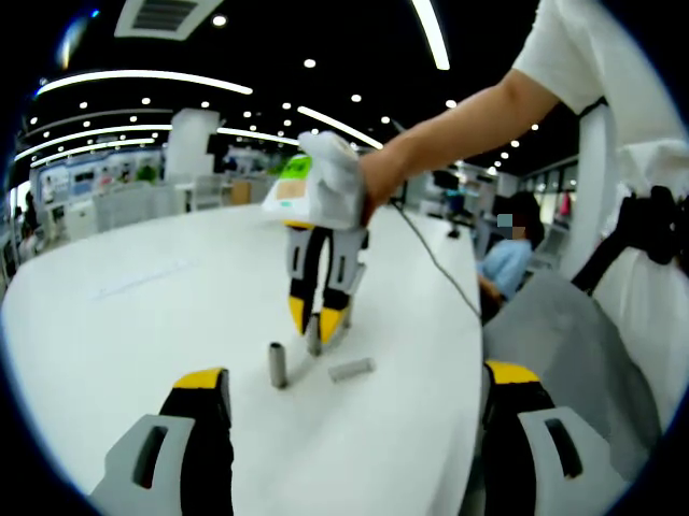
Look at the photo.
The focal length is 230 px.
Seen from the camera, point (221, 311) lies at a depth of 30.0 cm.
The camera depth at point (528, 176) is 440.4 cm.
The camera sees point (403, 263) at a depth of 61.6 cm.
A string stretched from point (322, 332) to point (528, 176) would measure 672.3 cm.
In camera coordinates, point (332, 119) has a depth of 479.3 cm.
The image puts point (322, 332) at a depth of 23.8 cm.
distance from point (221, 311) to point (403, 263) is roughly 46.8 cm
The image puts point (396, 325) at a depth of 34.4 cm.
